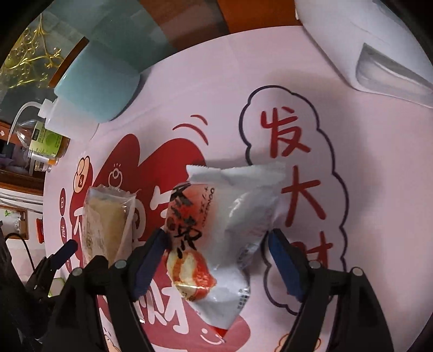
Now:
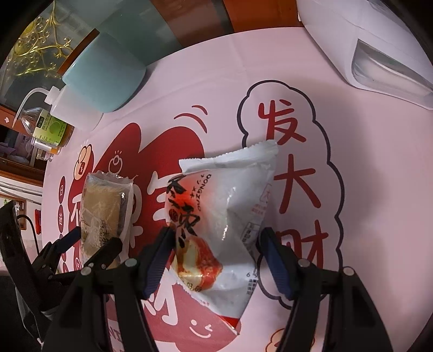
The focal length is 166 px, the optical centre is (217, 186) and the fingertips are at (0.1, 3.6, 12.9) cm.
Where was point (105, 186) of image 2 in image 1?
[106, 200]
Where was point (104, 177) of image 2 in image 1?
[105, 190]
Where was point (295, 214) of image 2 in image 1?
[300, 226]
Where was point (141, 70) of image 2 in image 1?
[136, 77]
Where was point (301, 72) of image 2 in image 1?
[302, 75]
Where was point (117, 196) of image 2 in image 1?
[119, 210]
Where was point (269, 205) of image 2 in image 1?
[274, 219]
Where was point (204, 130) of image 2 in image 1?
[206, 142]
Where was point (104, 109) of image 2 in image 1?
[99, 119]
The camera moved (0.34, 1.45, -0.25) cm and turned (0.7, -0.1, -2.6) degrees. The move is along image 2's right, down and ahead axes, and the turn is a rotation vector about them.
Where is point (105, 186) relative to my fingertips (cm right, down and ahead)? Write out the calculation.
Match in image 1: (106, 200)
Lens distortion: too large to triangulate
Depth by eye ≈ 15.2 cm
Right of the camera ≈ -12.3 cm
Down from the camera ≈ 0.0 cm
From the fingertips = (right, down, depth) - fingertips = (-12.3, 0.0, 15.2) - (0.1, 3.6, 12.9) = (-12.4, -3.6, 2.3) cm
Between the fingers? no
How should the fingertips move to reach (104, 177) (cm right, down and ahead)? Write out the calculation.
Match in image 1: (105, 190)
Lens distortion: too large to triangulate
Depth by eye ≈ 16.7 cm
Right of the camera ≈ -13.6 cm
Down from the camera ≈ -1.1 cm
From the fingertips = (right, down, depth) - fingertips = (-13.6, -1.1, 16.7) - (0.1, 3.6, 12.9) = (-13.7, -4.7, 3.8) cm
Between the fingers? no
